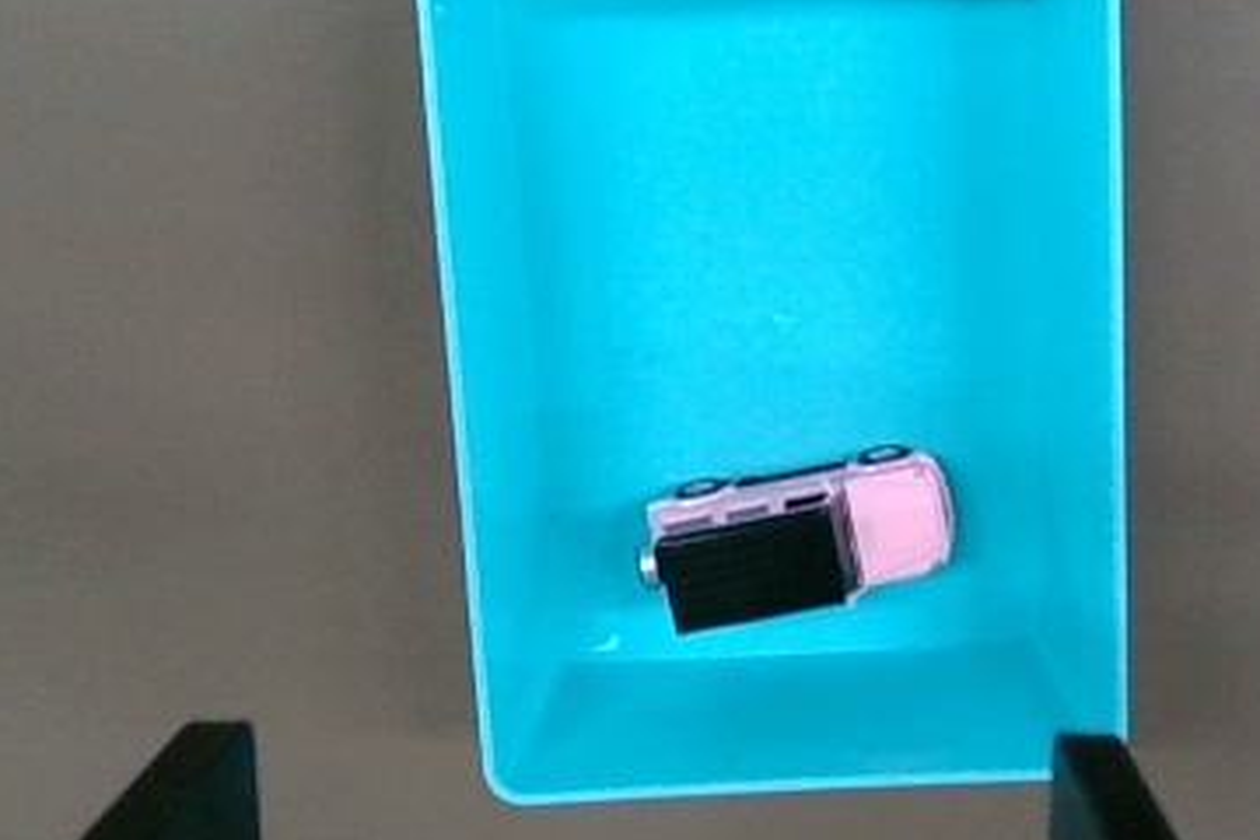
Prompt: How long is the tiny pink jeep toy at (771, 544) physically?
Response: About 12.9 centimetres.

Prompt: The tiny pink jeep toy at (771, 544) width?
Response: About 5.5 centimetres.

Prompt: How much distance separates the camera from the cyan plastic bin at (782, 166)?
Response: About 56.8 centimetres.

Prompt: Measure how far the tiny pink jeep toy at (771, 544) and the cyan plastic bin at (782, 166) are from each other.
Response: About 15.5 centimetres.

